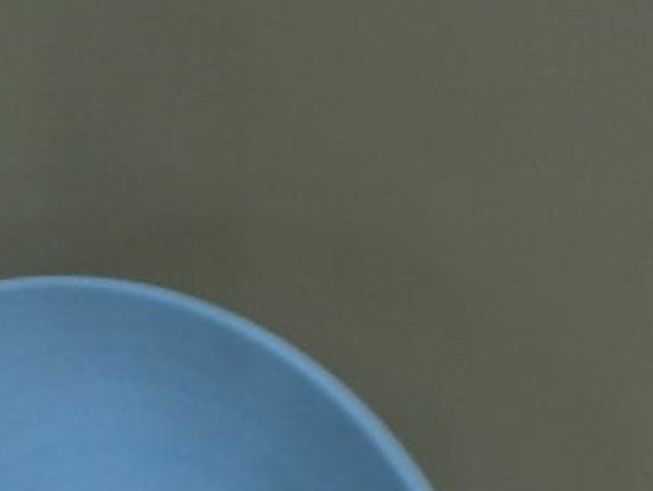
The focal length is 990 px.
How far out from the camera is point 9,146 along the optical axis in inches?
11.44

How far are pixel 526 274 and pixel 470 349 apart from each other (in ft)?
0.080

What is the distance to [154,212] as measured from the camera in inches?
10.98

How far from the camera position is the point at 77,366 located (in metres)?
0.269

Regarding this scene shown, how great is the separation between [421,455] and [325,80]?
4.03 inches

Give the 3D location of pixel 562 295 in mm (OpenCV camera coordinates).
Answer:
(60, 13, 248)

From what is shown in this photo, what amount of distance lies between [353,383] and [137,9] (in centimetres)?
11.7

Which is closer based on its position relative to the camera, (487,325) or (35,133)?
(487,325)

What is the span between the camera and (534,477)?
0.826 feet

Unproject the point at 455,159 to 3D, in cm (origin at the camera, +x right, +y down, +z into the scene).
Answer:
(3.3, -2.2, 25.4)

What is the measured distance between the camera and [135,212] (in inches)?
11.04

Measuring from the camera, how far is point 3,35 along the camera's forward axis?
0.290 metres

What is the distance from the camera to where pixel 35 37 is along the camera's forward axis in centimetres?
28.7

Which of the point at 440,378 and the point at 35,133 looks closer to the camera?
the point at 440,378

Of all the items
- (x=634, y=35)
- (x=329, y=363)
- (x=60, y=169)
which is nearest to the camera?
(x=634, y=35)

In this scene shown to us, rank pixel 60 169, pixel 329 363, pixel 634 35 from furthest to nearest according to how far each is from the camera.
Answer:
pixel 60 169, pixel 329 363, pixel 634 35

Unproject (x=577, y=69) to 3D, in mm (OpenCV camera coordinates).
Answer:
(64, -45, 245)

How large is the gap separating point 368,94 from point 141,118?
64 millimetres

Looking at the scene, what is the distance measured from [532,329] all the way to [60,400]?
0.126 metres

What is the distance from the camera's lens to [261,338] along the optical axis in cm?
24.8

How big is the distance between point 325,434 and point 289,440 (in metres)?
0.011

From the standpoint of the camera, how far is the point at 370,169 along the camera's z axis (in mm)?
261

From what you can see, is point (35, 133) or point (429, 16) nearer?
point (429, 16)
